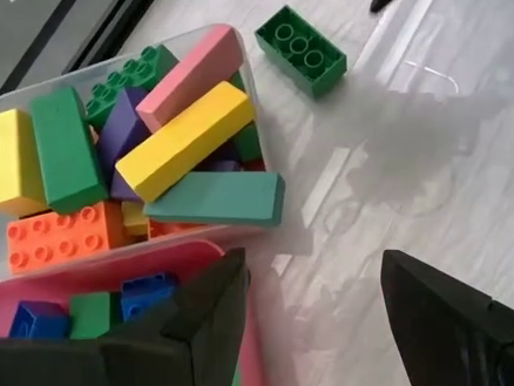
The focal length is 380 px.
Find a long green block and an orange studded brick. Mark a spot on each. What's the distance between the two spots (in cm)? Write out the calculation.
Long green block: at (69, 167), depth ~ 21.8 cm
Orange studded brick: at (53, 239), depth ~ 22.0 cm
Offset across the image ~ 4.4 cm
Depth offset = 22.0 - 21.8 = 0.2 cm
Total distance = sqrt(offset across the image**2 + depth offset**2) = sqrt(4.4**2 + 0.2**2) = 4.4 cm
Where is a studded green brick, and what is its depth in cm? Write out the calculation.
Pixel: (298, 49)
Edges: (268, 20), (335, 84)
Apparent size = sqrt((335 - 268)**2 + (84 - 20)**2) = 93 px
Physical size ~ 6.9 cm
Depth = focal length * physical size / apparent size = 380 * 6.9 / 93 = 28.2 cm
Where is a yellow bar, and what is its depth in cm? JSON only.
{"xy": [12, 193], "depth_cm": 22.5}
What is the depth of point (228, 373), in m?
0.09
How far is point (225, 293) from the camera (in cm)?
8.0
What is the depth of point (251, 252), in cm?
26.3
